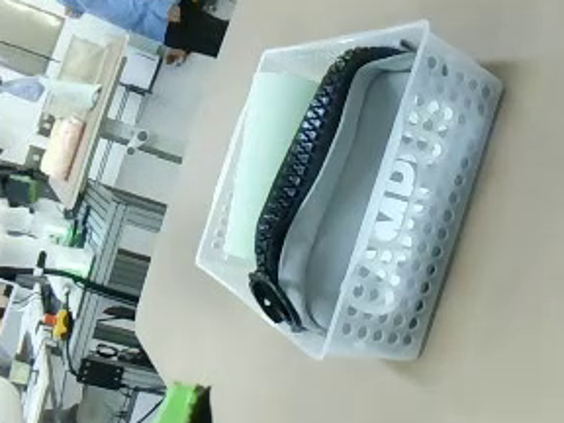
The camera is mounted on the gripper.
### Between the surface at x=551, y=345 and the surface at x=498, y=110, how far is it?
16.7 centimeters

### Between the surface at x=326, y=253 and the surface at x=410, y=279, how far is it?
5.6 centimeters

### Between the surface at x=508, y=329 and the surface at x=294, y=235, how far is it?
14.1 centimeters

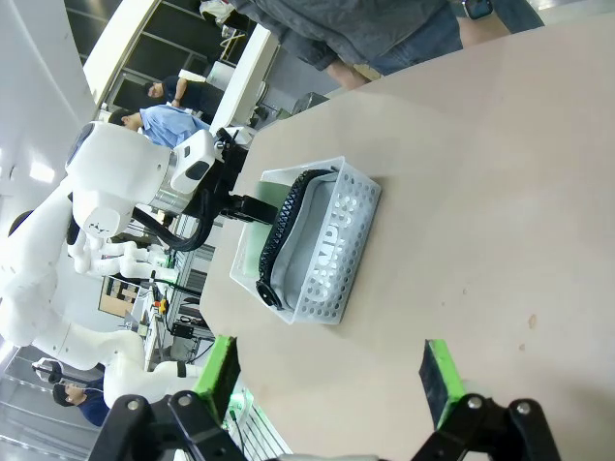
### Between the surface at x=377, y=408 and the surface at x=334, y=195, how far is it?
25.5 centimeters

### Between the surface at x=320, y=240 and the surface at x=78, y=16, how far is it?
514.3 centimeters

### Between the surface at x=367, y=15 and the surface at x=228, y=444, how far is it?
58.2 centimeters

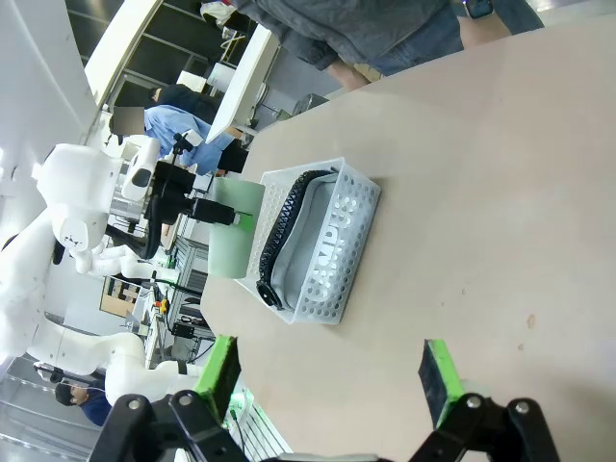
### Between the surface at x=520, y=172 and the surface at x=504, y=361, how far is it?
16.3 centimeters

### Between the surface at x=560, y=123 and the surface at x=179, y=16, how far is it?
537.5 centimeters

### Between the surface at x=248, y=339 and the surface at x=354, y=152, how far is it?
41.3 centimeters

